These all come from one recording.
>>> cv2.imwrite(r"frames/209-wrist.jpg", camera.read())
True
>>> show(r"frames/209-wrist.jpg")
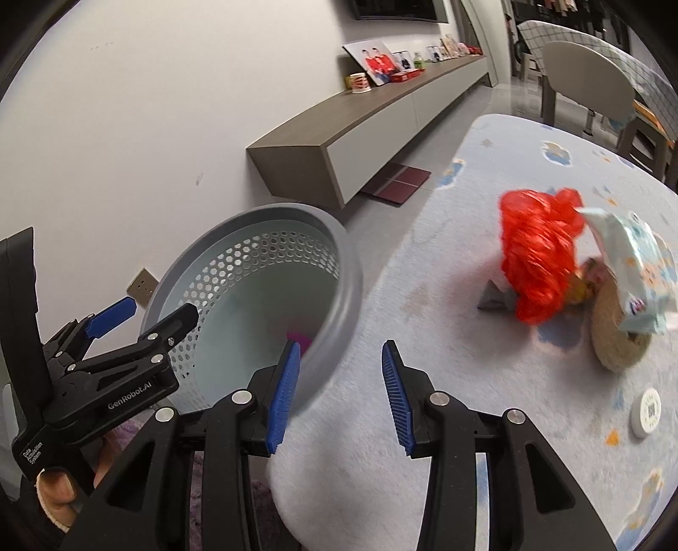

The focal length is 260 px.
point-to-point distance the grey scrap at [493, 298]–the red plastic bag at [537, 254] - 6cm
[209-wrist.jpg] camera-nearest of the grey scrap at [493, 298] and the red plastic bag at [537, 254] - the red plastic bag
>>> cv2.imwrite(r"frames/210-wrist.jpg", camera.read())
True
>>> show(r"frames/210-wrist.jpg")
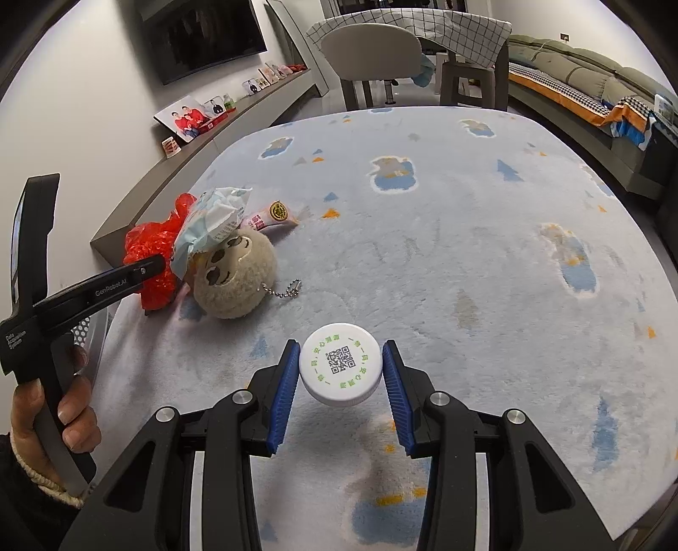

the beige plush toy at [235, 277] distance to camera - 17cm
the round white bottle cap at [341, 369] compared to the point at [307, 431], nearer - the round white bottle cap at [341, 369]
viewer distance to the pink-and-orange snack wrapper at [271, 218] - 23cm
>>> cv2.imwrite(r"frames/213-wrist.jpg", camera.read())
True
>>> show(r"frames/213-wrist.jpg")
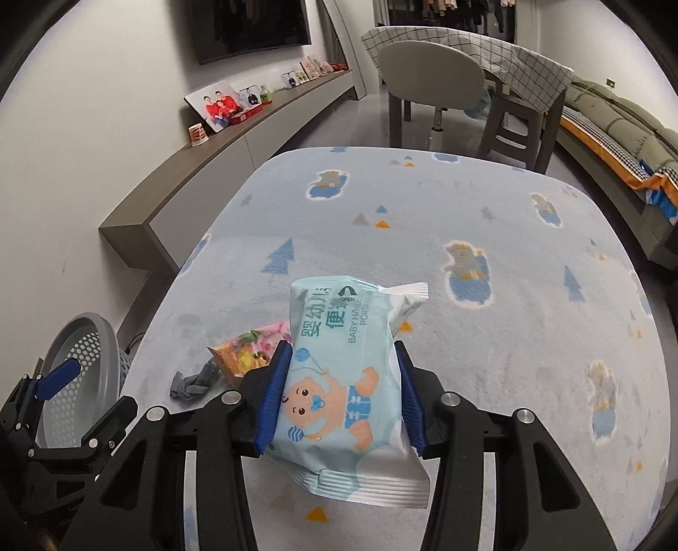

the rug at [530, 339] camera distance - 20cm
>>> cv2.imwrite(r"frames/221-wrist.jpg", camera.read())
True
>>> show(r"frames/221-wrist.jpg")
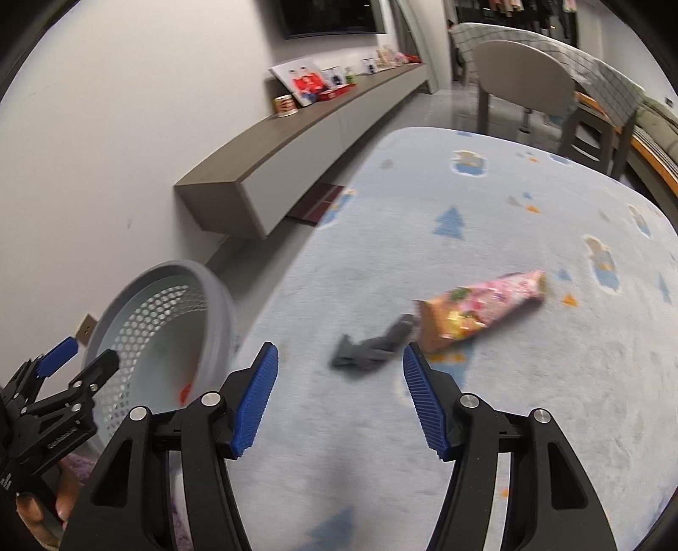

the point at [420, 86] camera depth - 210cm
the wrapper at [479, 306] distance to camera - 17cm
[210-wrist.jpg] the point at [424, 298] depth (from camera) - 18cm
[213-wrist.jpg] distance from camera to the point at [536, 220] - 29cm
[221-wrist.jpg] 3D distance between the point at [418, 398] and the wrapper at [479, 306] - 11cm
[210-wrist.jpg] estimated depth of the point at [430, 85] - 213cm
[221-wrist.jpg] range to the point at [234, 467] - 15cm
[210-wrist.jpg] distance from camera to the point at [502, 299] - 16cm
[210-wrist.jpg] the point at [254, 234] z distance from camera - 20cm
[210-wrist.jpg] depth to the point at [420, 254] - 20cm
